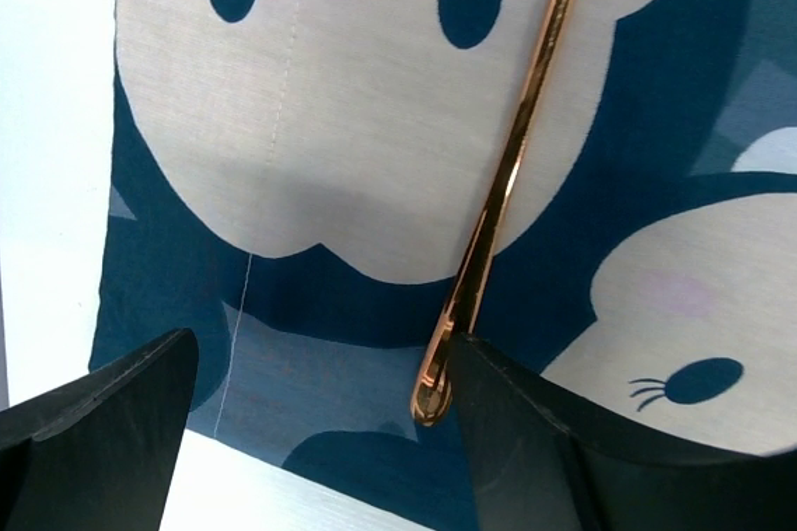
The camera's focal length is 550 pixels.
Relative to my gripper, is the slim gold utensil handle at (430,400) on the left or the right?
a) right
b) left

a

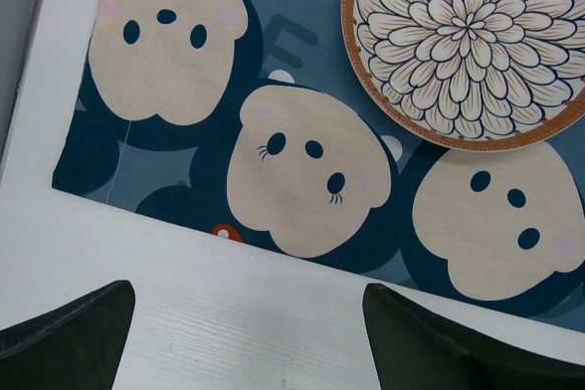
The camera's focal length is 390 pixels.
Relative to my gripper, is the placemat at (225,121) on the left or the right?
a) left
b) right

a

